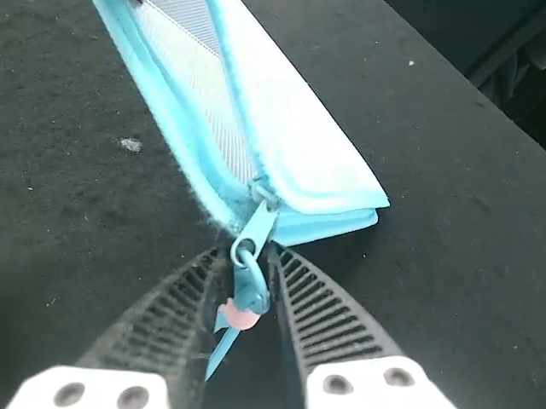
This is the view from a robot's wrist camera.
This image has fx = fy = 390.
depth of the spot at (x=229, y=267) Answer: 126mm.
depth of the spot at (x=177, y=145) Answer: 139mm.
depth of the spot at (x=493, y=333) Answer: 264mm.
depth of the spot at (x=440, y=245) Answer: 289mm.
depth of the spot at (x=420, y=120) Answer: 351mm.
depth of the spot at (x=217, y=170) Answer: 141mm.
